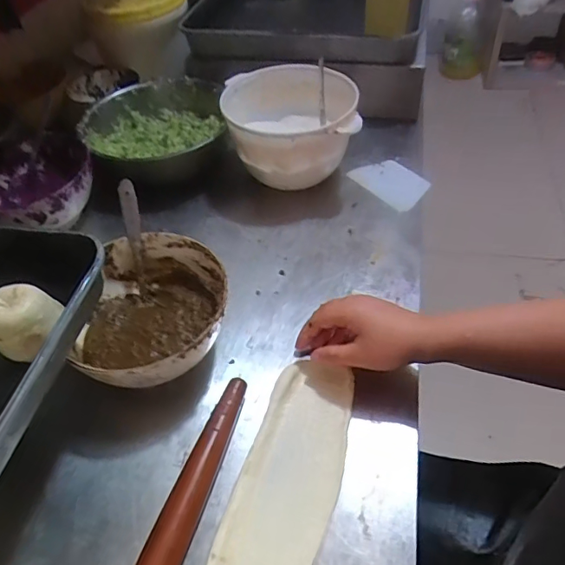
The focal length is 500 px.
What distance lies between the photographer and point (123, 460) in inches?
18.60

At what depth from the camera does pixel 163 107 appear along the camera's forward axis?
86.5 cm

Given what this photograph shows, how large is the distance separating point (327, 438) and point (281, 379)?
7.6 cm

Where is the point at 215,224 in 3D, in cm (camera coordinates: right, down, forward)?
(-9.3, -8.0, 68.9)

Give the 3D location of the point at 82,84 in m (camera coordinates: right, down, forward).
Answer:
(-0.365, -0.362, 0.910)

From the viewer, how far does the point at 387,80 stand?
2.646 ft

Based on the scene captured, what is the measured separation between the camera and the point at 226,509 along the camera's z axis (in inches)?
17.07

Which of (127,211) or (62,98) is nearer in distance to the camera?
(127,211)

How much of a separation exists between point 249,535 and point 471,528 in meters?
0.210

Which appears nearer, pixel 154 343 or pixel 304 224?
pixel 154 343

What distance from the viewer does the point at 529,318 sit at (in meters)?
0.405

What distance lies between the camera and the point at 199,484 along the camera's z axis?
444mm

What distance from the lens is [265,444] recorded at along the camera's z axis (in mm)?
465

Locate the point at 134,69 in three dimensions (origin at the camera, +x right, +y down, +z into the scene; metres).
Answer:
(-0.271, -0.390, 0.912)

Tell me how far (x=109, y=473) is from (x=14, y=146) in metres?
0.517

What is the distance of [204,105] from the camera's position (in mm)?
864

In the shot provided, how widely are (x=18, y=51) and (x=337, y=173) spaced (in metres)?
0.677

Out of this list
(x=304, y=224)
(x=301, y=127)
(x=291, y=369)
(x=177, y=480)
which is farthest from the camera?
(x=301, y=127)

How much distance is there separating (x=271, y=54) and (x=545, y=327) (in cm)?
61.8

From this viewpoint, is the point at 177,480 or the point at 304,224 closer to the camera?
the point at 177,480

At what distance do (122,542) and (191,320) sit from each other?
0.704ft

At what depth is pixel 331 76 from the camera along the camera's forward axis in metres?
0.720

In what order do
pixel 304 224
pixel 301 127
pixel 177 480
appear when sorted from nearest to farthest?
1. pixel 177 480
2. pixel 304 224
3. pixel 301 127
